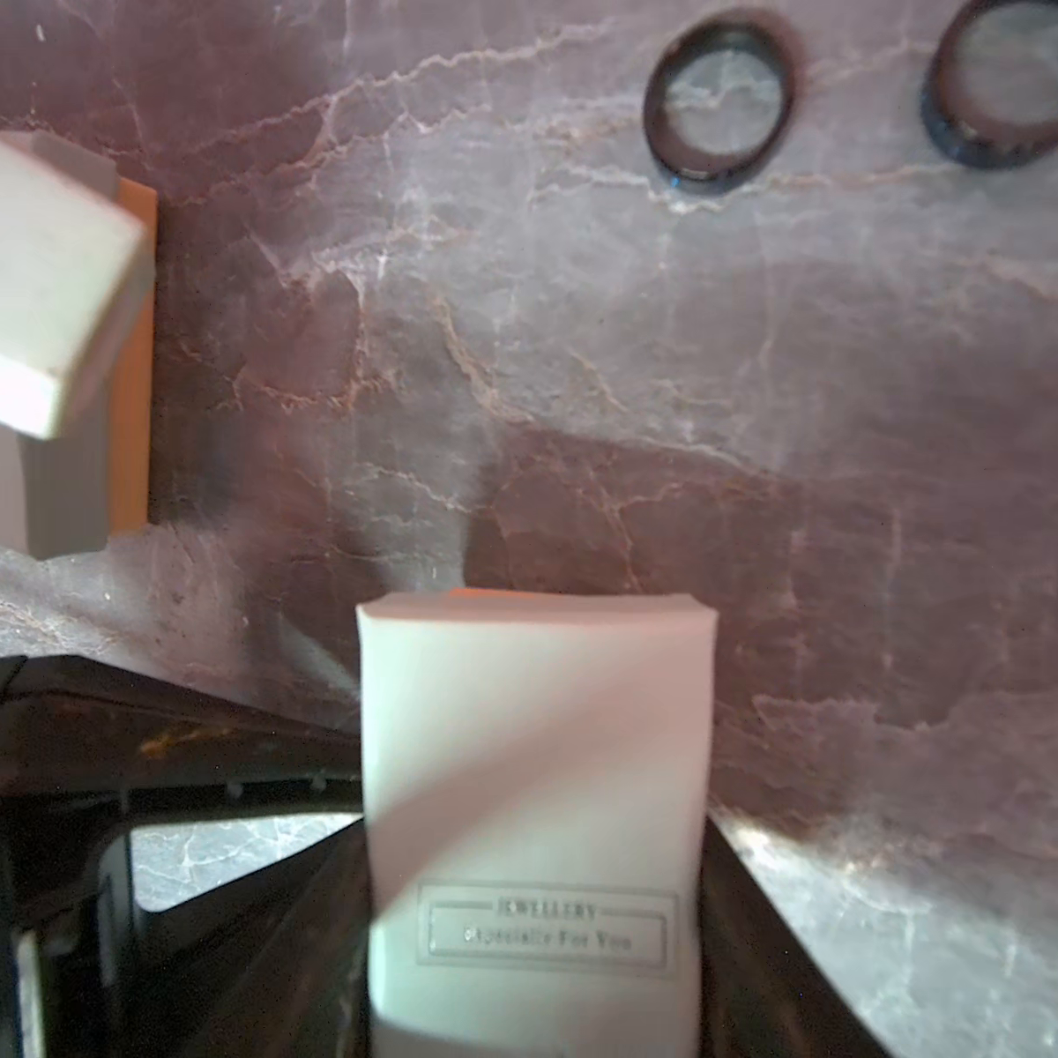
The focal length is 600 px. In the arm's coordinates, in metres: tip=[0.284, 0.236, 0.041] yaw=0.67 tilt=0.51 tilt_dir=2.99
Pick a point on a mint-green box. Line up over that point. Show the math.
Mint-green box: pixel (532, 695)
Going straight down, the gripper lands at: (526, 856)
Offset right in the picture ~ 0.005 m
Offset up in the picture ~ 0.030 m
Picture right, in the arm's axes = (cos(yaw), sin(yaw)) = (cos(0.67), sin(0.67)) = (0.784, 0.621)
Picture up, in the arm's axes = (-sin(yaw), cos(yaw)) = (-0.621, 0.784)
Move = offset right * picture right + offset up * picture up = 0.005 * (0.784, 0.621) + 0.030 * (-0.621, 0.784) = (-0.015, 0.027) m
Goal = tip + move = (0.284, 0.236) + (-0.015, 0.027) = (0.269, 0.263) m
Length of the move = sqrt((-0.015)**2 + 0.027**2) = 0.031 m
Already lined up (within 0.02 m)? 0.031 >= 0.02, so no
